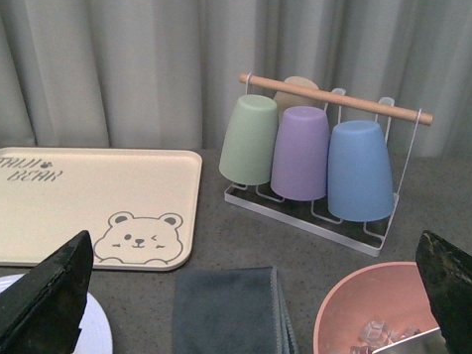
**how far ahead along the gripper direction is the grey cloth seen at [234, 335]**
~18 cm

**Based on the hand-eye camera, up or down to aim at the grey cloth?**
Down

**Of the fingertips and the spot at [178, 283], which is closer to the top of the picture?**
The fingertips

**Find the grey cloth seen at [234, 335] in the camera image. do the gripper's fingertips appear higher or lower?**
Higher

